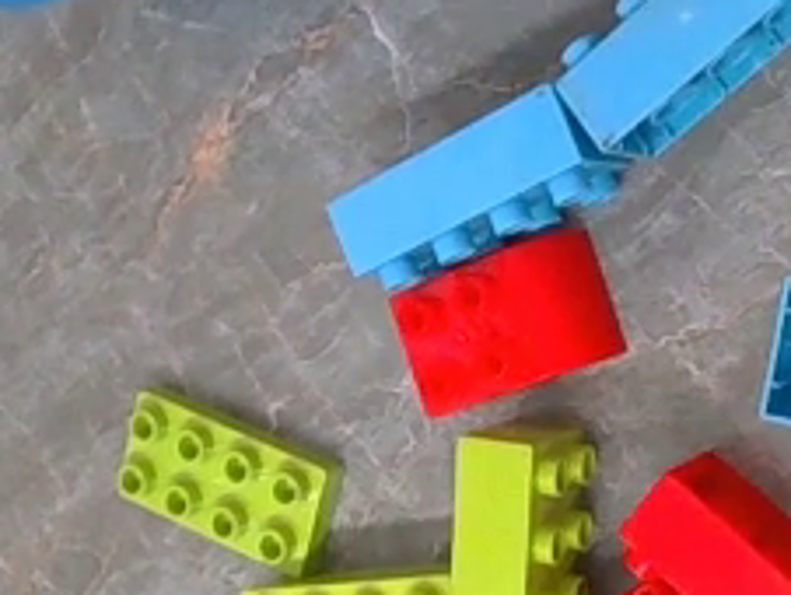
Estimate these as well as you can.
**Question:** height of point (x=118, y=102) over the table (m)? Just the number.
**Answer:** 0.000

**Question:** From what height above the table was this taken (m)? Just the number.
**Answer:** 0.307

